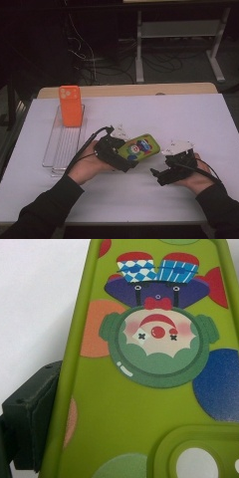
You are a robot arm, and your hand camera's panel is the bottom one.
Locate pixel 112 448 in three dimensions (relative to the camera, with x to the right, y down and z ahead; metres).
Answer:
(-0.002, 0.027, 0.065)

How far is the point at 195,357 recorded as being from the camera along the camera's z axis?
0.07 metres

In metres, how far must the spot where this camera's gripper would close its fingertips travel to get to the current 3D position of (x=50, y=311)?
0.12

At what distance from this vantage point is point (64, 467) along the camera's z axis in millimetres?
65

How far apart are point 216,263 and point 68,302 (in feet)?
0.46

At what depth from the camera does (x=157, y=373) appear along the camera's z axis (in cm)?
7.3

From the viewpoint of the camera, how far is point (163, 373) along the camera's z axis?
0.07m

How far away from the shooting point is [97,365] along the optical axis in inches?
3.05

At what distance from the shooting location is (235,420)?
65 mm

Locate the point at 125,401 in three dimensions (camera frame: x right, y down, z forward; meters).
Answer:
(0.002, 0.014, 0.071)

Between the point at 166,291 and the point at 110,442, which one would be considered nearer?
the point at 110,442

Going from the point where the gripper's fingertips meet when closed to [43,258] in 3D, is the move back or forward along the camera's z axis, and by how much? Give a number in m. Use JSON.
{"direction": "forward", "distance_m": 0.110}

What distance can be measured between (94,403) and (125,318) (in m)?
0.03

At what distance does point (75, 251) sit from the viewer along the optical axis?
0.23 metres

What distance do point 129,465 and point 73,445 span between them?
0.02m

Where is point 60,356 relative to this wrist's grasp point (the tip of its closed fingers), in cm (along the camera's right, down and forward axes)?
(-6.5, -1.0, 6.6)

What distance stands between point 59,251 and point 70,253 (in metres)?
0.01

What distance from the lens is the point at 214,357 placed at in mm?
74

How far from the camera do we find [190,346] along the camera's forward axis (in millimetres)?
76

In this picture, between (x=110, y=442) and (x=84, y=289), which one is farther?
(x=84, y=289)

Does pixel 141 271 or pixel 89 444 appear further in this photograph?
pixel 141 271

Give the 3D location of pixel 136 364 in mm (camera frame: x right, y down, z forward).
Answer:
(6, 2, 76)

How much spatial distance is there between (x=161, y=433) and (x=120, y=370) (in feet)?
0.08

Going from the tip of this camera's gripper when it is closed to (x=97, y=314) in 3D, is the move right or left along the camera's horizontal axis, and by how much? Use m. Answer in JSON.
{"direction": "left", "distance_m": 0.027}
